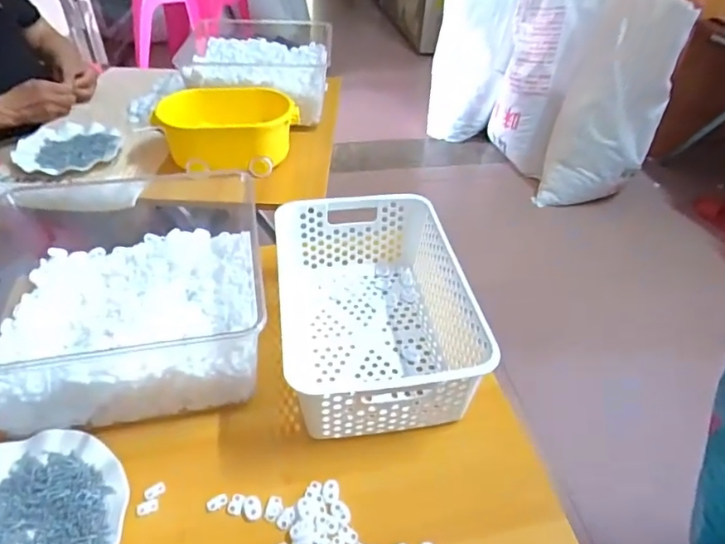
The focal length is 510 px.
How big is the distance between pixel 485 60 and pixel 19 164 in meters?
1.544

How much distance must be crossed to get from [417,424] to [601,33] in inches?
58.35

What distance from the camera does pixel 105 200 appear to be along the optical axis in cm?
86.9

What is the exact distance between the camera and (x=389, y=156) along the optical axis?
205.0 centimetres

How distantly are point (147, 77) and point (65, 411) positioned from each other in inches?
39.87

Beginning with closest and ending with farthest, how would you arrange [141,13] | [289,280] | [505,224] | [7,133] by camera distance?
[289,280], [7,133], [505,224], [141,13]

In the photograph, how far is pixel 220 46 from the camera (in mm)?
1182

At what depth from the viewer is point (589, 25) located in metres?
1.554

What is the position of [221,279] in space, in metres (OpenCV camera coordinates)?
(-0.174, 0.010, 0.635)

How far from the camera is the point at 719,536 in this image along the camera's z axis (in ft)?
2.234

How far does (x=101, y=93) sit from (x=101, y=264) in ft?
2.267

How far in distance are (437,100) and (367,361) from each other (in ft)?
5.610

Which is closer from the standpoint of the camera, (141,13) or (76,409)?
(76,409)

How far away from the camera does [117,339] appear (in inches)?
21.20

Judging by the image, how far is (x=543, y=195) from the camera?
1.764m

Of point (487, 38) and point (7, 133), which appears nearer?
point (7, 133)

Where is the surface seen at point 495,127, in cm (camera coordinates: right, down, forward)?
(51.0, -55.2, 195.8)

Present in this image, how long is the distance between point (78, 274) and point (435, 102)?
1749 mm

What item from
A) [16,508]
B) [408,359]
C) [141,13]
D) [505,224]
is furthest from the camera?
[141,13]

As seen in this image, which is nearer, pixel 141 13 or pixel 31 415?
pixel 31 415

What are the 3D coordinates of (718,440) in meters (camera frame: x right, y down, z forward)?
(0.447, 0.212, 0.643)

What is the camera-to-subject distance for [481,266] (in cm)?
210.4

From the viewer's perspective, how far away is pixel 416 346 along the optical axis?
64.2 cm
